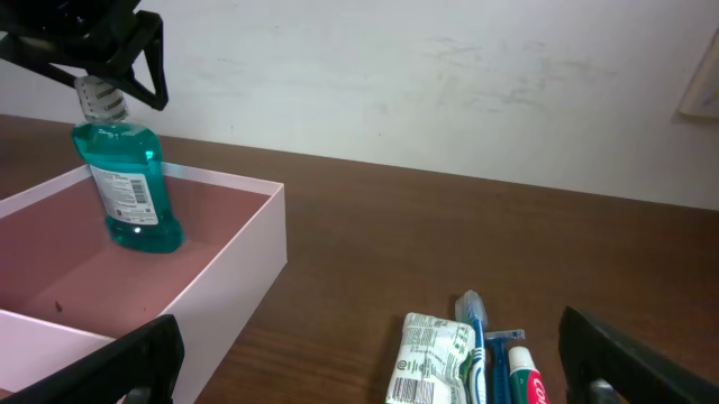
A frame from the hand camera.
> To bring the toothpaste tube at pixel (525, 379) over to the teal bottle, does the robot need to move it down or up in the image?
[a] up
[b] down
[a]
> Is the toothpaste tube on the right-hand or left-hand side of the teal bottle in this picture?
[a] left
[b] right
[b]
